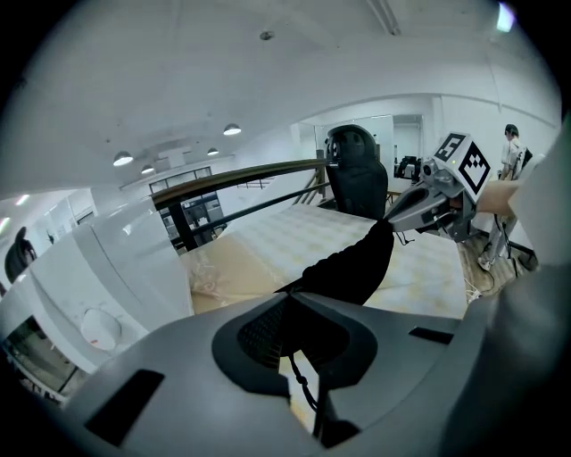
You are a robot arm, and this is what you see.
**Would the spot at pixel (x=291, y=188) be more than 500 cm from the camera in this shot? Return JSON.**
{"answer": false}

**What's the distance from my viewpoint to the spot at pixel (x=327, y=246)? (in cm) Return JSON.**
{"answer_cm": 41.1}

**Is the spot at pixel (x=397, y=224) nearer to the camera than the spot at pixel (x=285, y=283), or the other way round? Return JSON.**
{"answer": "spot at pixel (x=397, y=224)"}

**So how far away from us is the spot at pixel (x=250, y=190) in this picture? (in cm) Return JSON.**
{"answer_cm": 618.0}

